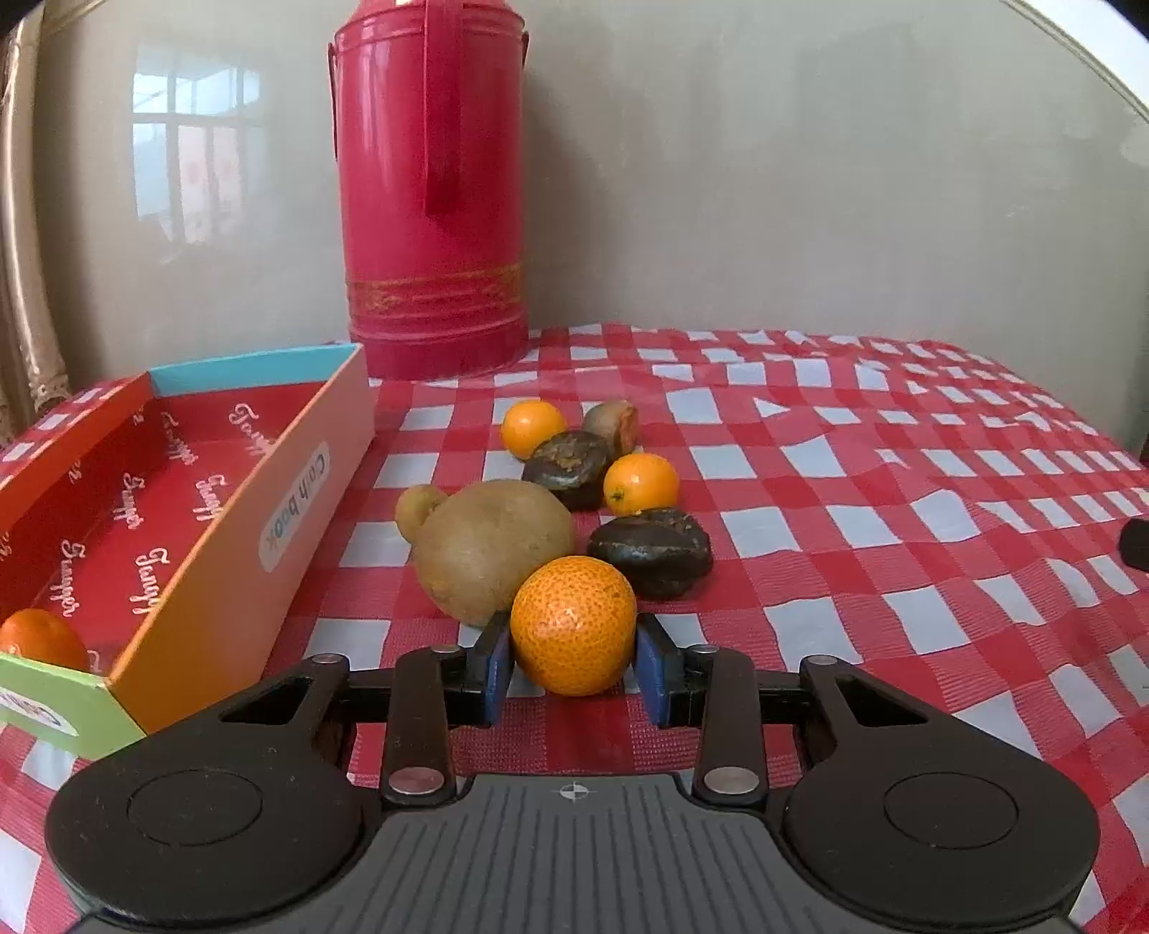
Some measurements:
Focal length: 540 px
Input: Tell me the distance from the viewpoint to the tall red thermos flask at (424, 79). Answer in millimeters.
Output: 238
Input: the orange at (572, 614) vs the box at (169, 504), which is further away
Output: box
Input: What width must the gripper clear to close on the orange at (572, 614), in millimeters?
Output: 32
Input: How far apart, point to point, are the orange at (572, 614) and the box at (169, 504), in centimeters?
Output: 25.3
